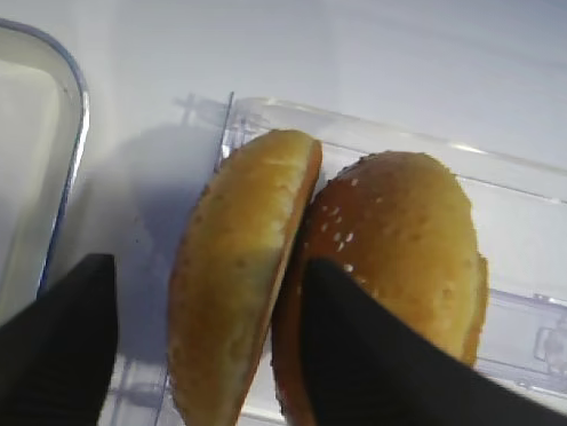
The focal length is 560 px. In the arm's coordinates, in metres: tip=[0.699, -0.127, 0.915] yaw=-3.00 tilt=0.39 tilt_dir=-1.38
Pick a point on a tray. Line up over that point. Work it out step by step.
Tray: at (525, 202)
Spot straight below the gripper: (215, 275)
Offset right in the picture ≈ 0.129 m
Offset up in the picture ≈ 0.014 m
Picture right, in the arm's axes = (cos(yaw), sin(yaw)) = (cos(-3.00), sin(-3.00)) = (-0.990, -0.141)
Picture up, in the arm's axes = (-sin(yaw), cos(yaw)) = (0.141, -0.990)
Move = offset right × picture right + offset up × picture up = 0.129 × (-0.990, -0.141) + 0.014 × (0.141, -0.990) = (-0.126, -0.032) m
New position = tip + move = (0.699, -0.127) + (-0.126, -0.032) = (0.573, -0.159) m
Length of the move = √((-0.126)² + (-0.032)²) = 0.130 m
Lined up before moving (within 0.02 m)? 0.130 ≥ 0.02, so no
